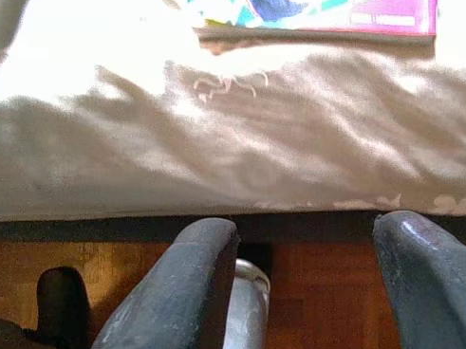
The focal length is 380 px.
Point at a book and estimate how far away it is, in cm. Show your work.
Position in the image: (229, 12)
Endpoints: (194, 15), (436, 15)
Size in the image = 436 - 194 = 242 px
Real size ≈ 14.1 cm
Distance = focal length * real size / size in the image = 380 * 14.1 / 242 = 22.1 cm
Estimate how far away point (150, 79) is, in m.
0.225
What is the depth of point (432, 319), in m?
0.069
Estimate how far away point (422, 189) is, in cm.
26.7
